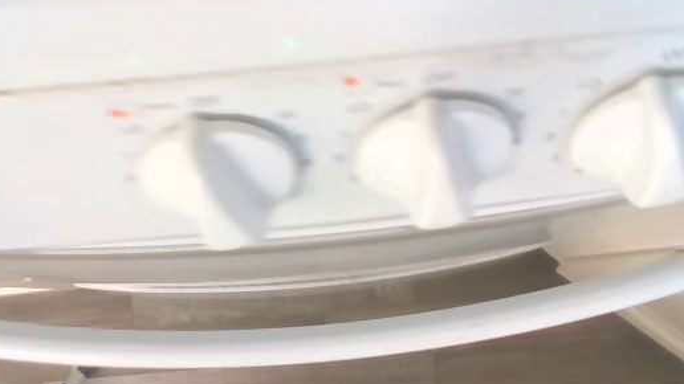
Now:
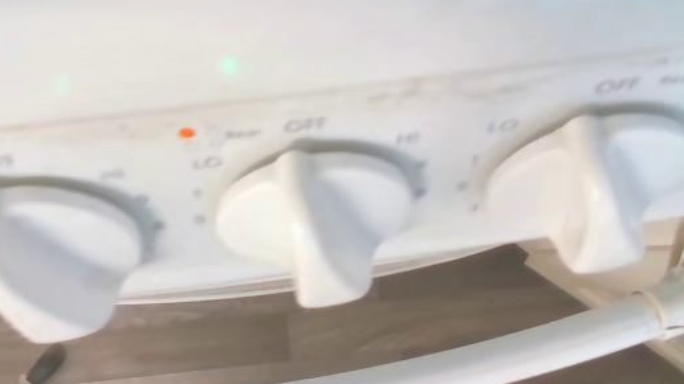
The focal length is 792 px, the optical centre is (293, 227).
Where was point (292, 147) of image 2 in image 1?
[426, 95]
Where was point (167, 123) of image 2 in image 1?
[338, 73]
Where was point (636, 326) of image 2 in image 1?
[682, 275]
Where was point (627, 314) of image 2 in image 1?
[672, 267]
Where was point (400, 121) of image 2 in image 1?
[511, 76]
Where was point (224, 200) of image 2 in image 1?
[368, 138]
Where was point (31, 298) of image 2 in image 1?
[223, 207]
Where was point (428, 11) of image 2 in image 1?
out of view
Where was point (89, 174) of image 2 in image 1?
[269, 113]
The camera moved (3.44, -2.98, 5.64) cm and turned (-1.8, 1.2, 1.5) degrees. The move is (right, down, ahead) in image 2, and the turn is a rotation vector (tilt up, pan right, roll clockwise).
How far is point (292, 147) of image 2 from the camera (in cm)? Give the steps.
Match in image 1: (426, 95)
Lens distortion: small
Without the rotation = (426, 95) rotated by (1.8, -1.2, -1.5) degrees = (406, 67)
Parallax in x = 406 − 292 = 114 px
Pixels from centre = 406 − 293 = 113 px
Depth = (focal length × move right − pixels from centre × move ahead) / parallax = (792 × 3.44 − 113 × 5.64) / 114 = (2724.48 − 637.32) / 114 = 2087.16 / 114 = 18.3 cm
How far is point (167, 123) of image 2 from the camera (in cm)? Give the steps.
Match in image 1: (338, 73)
Lens distortion: small
Without the rotation = (338, 73) rotated by (1.8, -1.2, -1.5) degrees = (317, 46)
Parallax in x = 317 − 167 = 150 px
Pixels from centre = 317 − 293 = 24 px
Depth = (focal length × move right − pixels from centre × move ahead) / parallax = (792 × 3.44 − 24 × 5.64) / 150 = (2724.48 − 135.36) / 150 = 2589.12 / 150 = 17.3 cm
